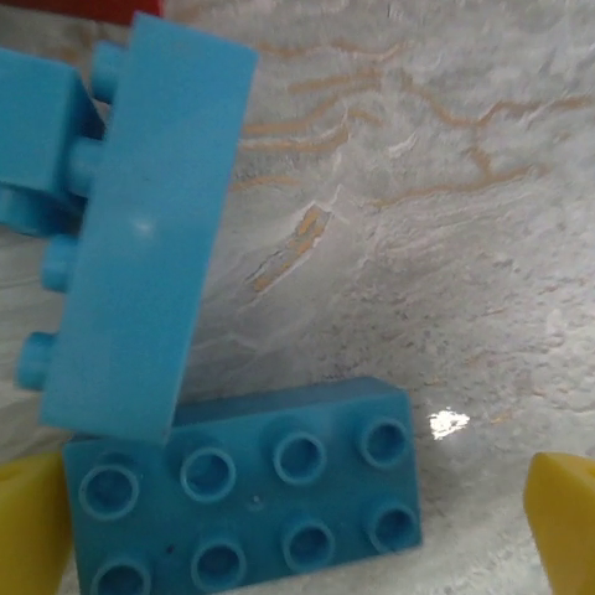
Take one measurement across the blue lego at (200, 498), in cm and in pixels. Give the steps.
Physical size ≈ 6.1 cm
Edge pixels: (72, 518), (415, 465)
Apparent size = √((415 - 72)² + (518 - 465)²) = 347 px
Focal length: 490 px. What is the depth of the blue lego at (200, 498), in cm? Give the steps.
Depth = focal length · physical size / apparent size = 490 · 6.1 / 347 = 8.6 cm
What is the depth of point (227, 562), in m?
0.084
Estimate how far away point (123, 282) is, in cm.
7.2
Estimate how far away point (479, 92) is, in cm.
11.8
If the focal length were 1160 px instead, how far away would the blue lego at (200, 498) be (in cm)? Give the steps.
Depth = focal length · physical size / apparent size = 1160 · 6.1 / 347 = 20.4 cm
